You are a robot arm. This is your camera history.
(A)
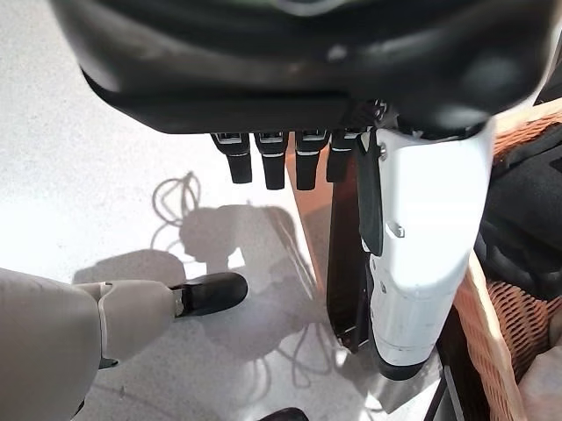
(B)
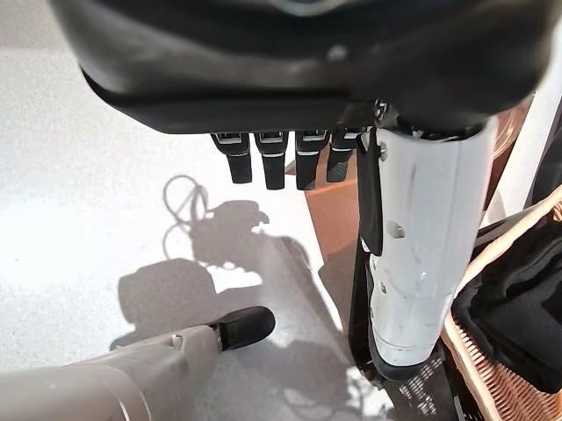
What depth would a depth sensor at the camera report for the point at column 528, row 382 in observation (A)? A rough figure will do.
Seen from the camera, the point at column 528, row 382 in observation (A) lies at a depth of 26 centimetres.
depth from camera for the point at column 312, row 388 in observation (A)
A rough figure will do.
The picture puts the point at column 312, row 388 in observation (A) at a depth of 48 centimetres.
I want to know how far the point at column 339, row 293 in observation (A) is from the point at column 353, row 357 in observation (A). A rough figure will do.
The actual distance between the point at column 339, row 293 in observation (A) and the point at column 353, row 357 in observation (A) is close to 13 centimetres.
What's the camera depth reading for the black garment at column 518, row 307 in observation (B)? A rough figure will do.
Along the camera's viewing axis, the black garment at column 518, row 307 in observation (B) is 24 centimetres out.
